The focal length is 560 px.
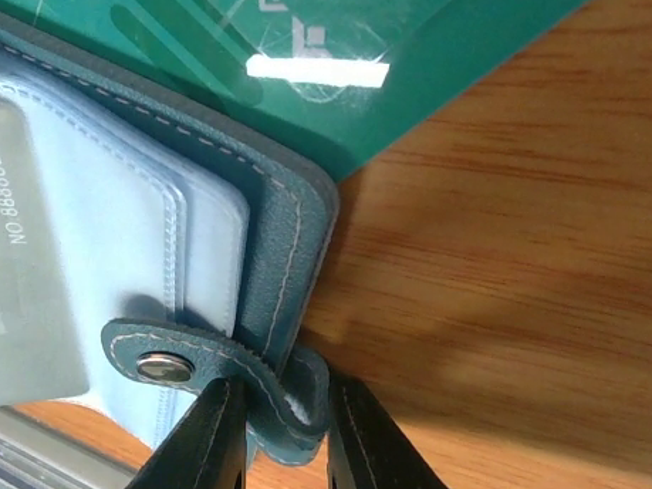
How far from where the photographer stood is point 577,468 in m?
0.09

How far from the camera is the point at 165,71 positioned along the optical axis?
0.07 metres

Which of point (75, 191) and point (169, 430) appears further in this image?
point (169, 430)

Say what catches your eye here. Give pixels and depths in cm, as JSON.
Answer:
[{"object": "teal card", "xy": [316, 70], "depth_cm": 5.7}]

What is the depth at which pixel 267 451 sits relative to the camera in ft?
0.32

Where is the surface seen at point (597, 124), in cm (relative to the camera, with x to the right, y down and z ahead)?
(2.4, -1.1, 5.0)

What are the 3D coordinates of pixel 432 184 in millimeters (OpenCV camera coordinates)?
(12, -7, 62)

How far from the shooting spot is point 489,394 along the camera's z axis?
0.08 meters

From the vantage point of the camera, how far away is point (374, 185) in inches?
2.56

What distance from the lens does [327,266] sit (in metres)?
0.08

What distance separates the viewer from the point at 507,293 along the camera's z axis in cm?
6.8

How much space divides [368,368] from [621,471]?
0.122 feet

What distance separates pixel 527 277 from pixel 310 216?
26 millimetres

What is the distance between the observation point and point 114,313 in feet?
0.31

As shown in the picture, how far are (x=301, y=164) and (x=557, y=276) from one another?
3.1 centimetres

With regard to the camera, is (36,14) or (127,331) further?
(127,331)

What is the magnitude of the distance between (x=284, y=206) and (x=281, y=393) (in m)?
0.04

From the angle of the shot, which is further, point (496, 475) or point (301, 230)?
point (496, 475)
